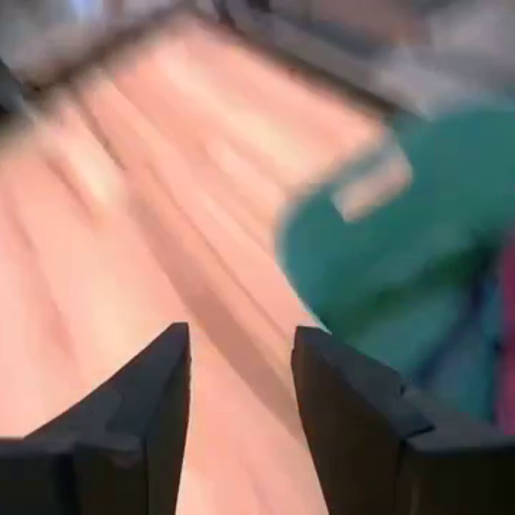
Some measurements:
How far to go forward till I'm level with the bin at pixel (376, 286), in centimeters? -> 23.6 centimeters
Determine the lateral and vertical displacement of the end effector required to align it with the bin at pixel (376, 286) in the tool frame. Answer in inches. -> 4.9 inches to the right and 3.6 inches down
